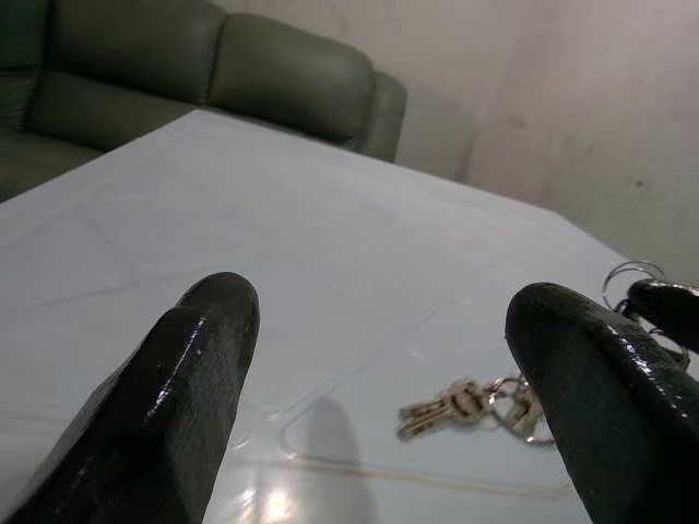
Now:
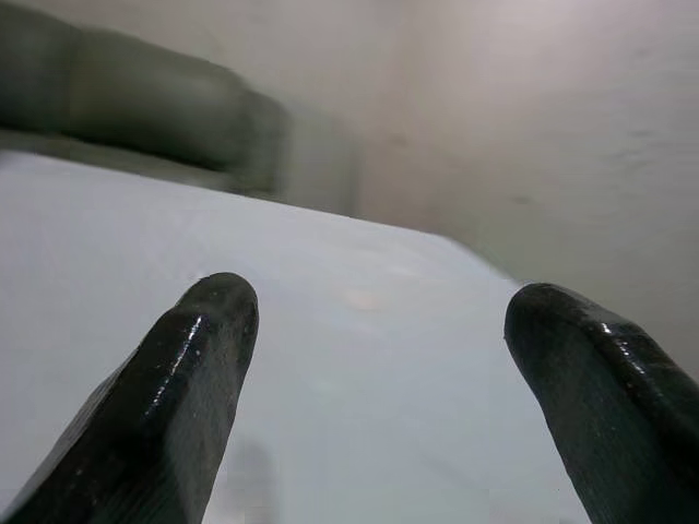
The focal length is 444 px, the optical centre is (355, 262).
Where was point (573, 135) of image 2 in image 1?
out of view
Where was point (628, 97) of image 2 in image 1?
out of view
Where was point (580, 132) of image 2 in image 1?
out of view
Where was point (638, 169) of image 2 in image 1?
out of view
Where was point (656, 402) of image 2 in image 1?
on the gripper
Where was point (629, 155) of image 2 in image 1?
out of view
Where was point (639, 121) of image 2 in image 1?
out of view
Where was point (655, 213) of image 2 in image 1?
out of view
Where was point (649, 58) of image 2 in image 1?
out of view
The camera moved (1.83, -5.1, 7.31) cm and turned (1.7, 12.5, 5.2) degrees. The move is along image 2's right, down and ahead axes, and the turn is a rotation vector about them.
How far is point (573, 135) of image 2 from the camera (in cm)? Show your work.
Match in image 1: out of view, so can't triangulate
Depth by eye ≈ 93.2 cm
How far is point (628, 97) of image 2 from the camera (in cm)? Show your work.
Match in image 1: out of view, so can't triangulate
Depth by eye ≈ 84.7 cm
